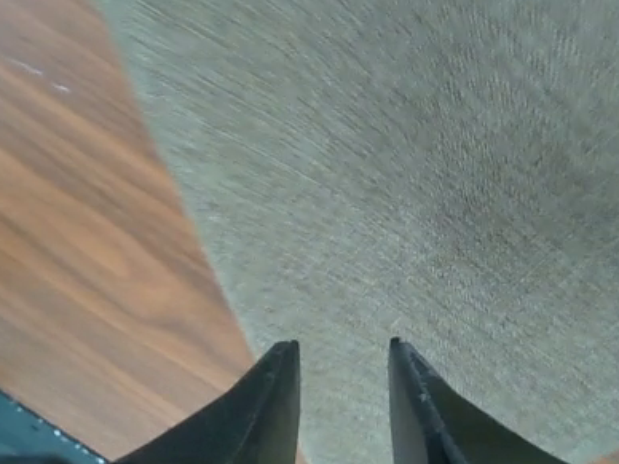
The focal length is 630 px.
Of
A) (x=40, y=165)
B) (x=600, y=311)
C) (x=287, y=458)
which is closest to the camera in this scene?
(x=287, y=458)

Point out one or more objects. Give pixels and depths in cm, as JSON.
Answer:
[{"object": "cloth", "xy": [543, 123], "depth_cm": 14.0}]

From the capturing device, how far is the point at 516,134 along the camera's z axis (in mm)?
144

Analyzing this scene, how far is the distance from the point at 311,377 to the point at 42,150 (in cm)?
12.5

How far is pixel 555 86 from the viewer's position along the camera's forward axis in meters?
0.13

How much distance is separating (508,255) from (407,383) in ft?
0.22

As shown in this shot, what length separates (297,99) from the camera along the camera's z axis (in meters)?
0.17

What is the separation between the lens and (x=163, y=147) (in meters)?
0.20

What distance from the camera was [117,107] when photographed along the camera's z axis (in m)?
0.20

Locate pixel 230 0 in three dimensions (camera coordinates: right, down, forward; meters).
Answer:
(-0.019, -0.056, 0.157)

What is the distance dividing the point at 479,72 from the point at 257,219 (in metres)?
0.08

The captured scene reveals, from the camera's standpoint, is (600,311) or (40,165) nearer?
(600,311)

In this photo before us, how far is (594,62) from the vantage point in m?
0.13

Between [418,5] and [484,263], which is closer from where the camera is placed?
[418,5]

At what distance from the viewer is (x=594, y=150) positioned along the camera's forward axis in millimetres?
138

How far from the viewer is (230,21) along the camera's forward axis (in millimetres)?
160

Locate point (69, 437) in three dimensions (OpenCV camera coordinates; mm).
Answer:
(-140, 120, 366)

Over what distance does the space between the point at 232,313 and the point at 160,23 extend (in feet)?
0.34
